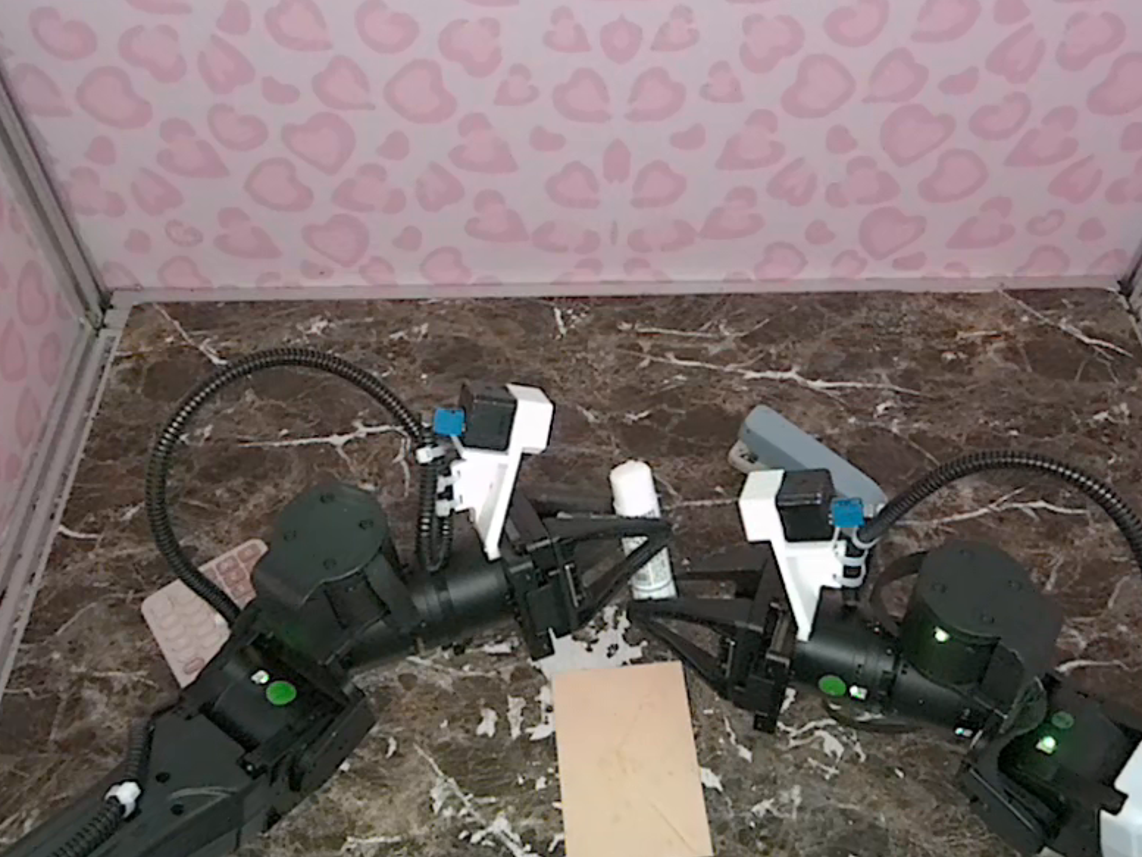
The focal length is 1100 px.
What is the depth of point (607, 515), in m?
0.646
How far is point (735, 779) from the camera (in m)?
0.884
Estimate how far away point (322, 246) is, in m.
1.227
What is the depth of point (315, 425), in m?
1.124
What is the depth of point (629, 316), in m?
1.211
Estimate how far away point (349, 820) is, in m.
0.869
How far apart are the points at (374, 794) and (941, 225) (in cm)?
82.5
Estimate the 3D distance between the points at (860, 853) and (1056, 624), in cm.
38.9
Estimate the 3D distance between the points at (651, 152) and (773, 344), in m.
0.245
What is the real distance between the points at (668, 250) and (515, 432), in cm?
67.9
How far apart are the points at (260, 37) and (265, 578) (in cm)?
66.5
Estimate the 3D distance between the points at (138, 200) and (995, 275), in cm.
95.9
